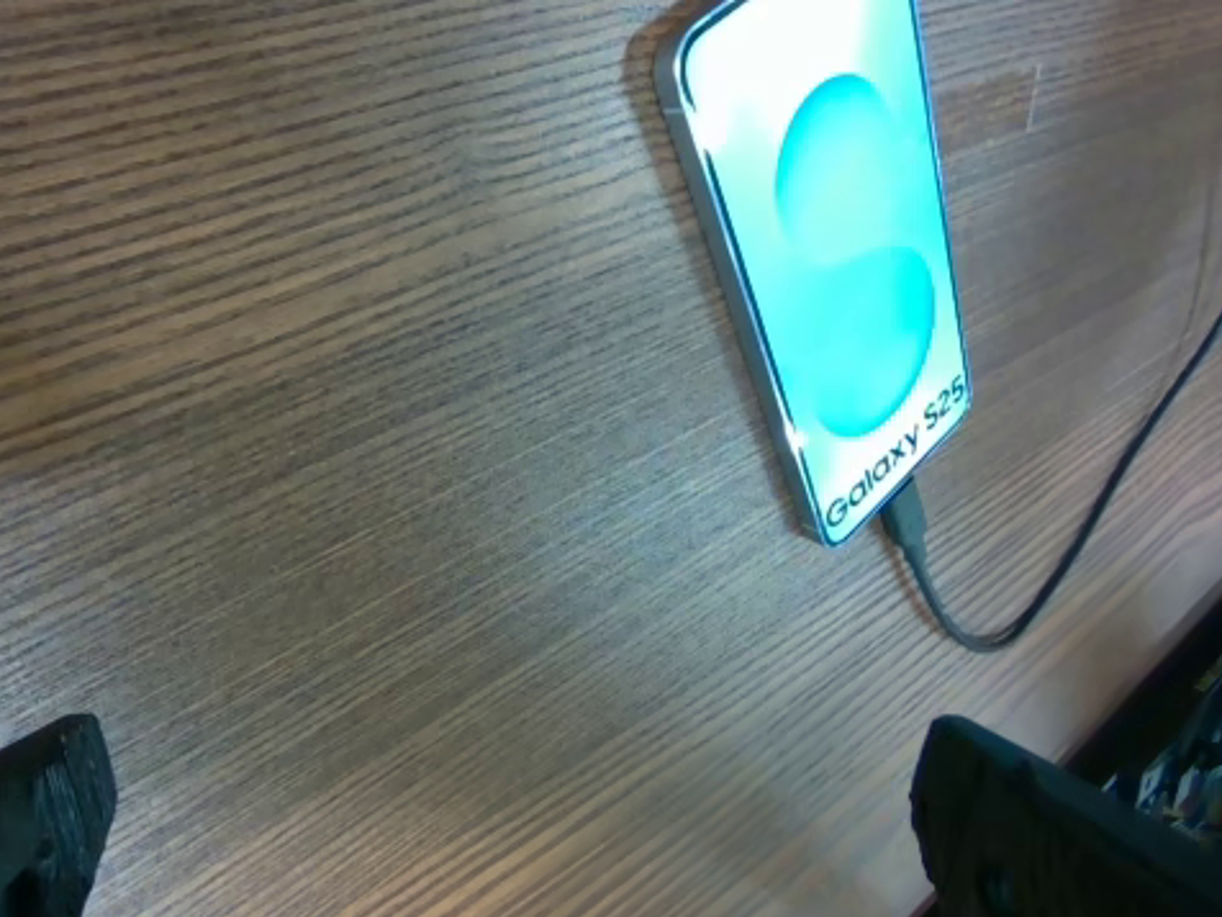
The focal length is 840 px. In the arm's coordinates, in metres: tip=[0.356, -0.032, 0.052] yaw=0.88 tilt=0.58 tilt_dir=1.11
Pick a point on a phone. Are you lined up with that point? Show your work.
Phone: pixel (791, 75)
Where the gripper would land: (315, 547)
Offset right in the picture ≈ 0.103 m
Offset up in the picture ≈ 0.084 m
Picture right, in the arm's axes = (cos(yaw), sin(yaw)) = (cos(0.88), sin(0.88)) = (0.637, 0.771)
Picture up, in the arm's axes = (-sin(yaw), cos(yaw)) = (-0.771, 0.637)
Move = offset right × picture right + offset up × picture up = 0.103 × (0.637, 0.771) + 0.084 × (-0.771, 0.637) = (0.001, 0.133) m
Target = tip + move = (0.356, -0.032) + (0.001, 0.133) = (0.357, 0.101) m
Distance to move = √(0.001² + 0.133²) = 0.133 m
Lined up (within 0.02 m)? 0.133 ≥ 0.02, so no
